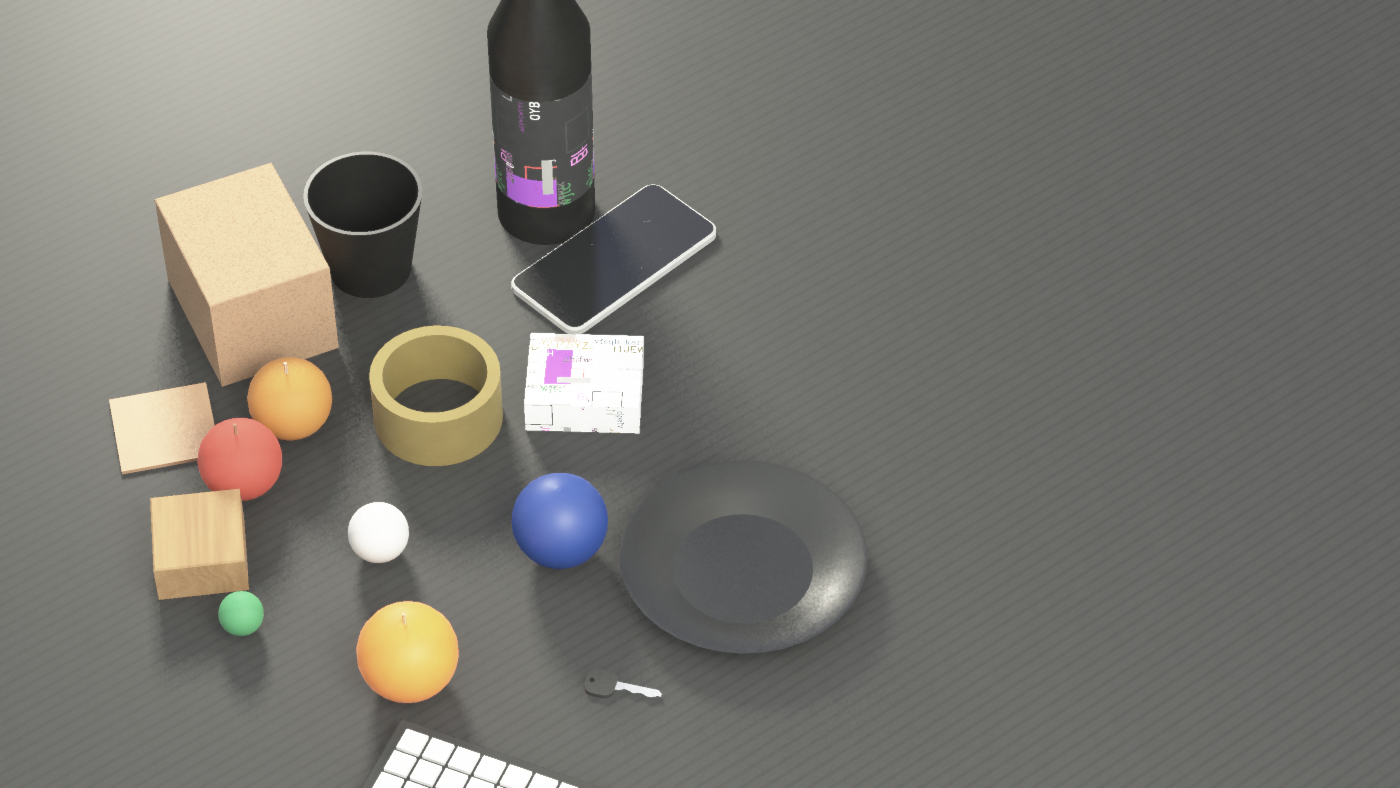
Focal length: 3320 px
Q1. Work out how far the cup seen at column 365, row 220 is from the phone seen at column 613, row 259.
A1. 0.19 m

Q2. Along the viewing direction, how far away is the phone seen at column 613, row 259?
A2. 2.53 m

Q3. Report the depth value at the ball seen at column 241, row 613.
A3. 2.28 m

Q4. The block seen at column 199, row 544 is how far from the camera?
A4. 2.31 m

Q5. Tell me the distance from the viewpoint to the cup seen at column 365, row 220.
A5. 2.54 m

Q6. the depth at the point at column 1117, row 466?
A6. 2.41 m

